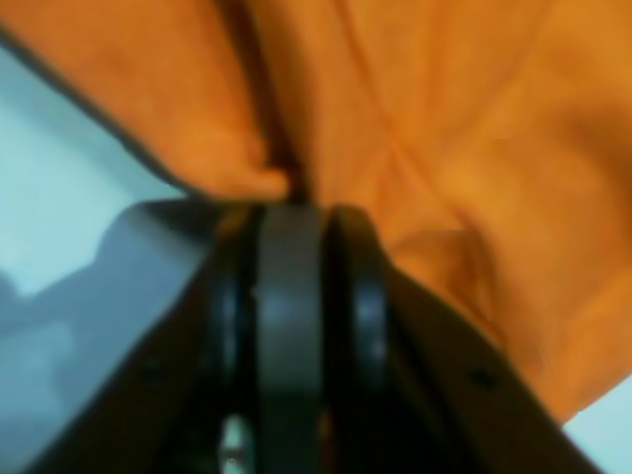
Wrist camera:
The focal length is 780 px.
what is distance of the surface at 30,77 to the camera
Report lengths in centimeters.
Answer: 11.3 centimeters.
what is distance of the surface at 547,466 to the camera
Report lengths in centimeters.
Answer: 6.8 centimeters.
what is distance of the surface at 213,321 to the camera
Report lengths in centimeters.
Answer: 8.9 centimeters.
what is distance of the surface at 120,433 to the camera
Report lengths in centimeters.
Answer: 7.3 centimeters.
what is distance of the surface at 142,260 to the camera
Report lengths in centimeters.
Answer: 13.6 centimeters.
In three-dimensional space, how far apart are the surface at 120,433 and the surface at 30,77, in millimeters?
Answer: 62 millimeters.
